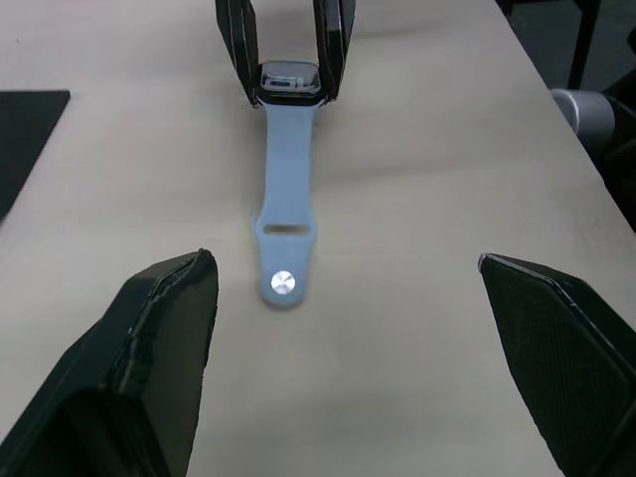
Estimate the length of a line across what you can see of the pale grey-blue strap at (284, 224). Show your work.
Actual size ≈ 9.9 cm
Edges: (282, 304), (287, 106)
Size in pixels = sqrt((287 - 282)^2 + (304 - 106)^2) = 198 px
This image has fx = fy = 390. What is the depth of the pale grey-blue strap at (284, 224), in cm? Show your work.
Distance = focal length * actual size / size in pixels = 390 * 9.9 / 198 = 19.5 cm
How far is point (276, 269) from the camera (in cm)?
18.0
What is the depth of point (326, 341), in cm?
16.3
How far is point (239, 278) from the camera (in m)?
0.180
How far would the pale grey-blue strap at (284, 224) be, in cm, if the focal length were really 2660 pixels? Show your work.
Distance = focal length * actual size / size in pixels = 2660 * 9.9 / 198 = 133.0 cm
